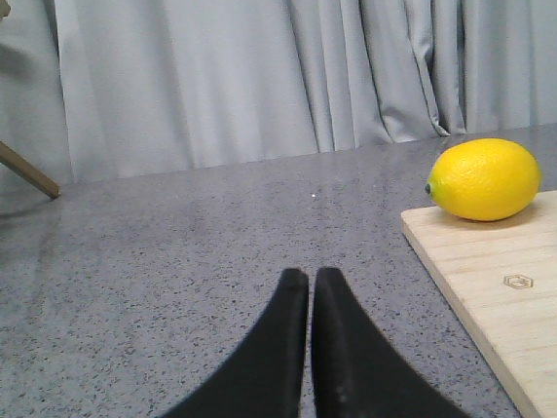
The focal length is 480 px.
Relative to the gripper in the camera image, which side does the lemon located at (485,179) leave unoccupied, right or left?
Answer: left
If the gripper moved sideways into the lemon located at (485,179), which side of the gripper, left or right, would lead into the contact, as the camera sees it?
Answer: right
